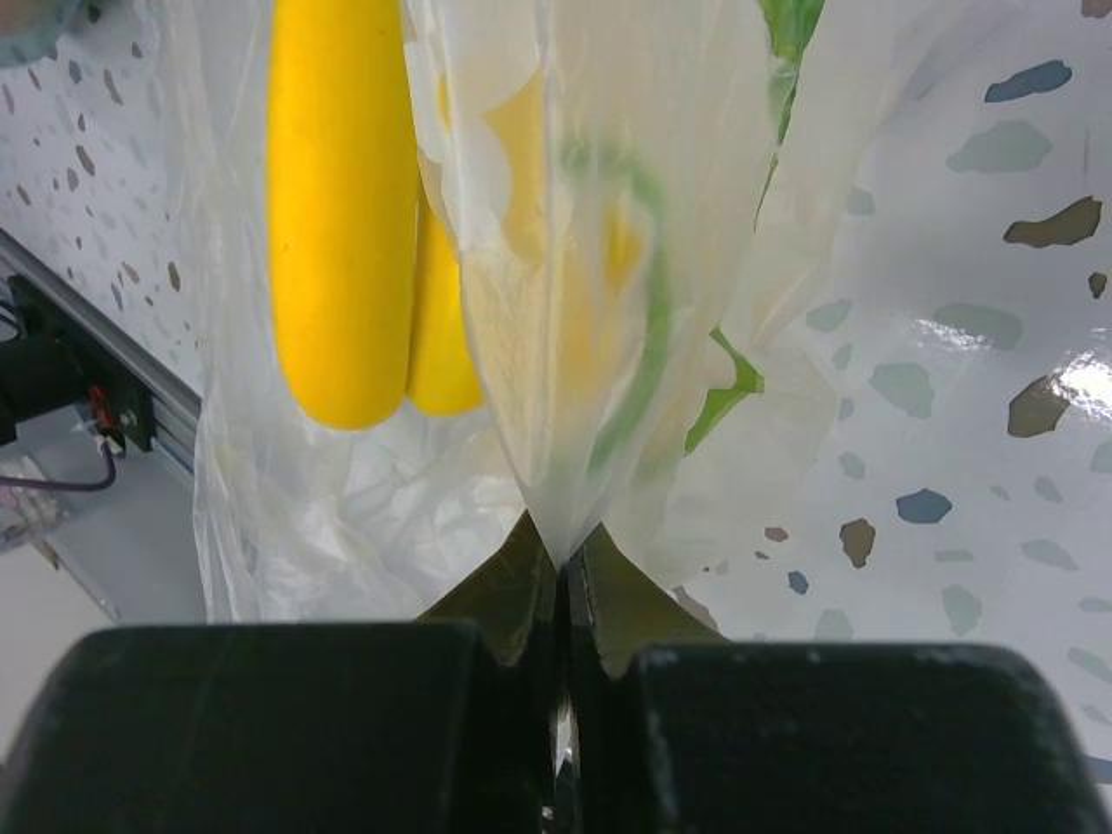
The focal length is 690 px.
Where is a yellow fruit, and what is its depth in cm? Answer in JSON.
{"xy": [341, 155], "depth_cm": 16.7}
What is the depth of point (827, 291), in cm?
20.1
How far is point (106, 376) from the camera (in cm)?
55.3
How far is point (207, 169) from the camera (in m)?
0.360
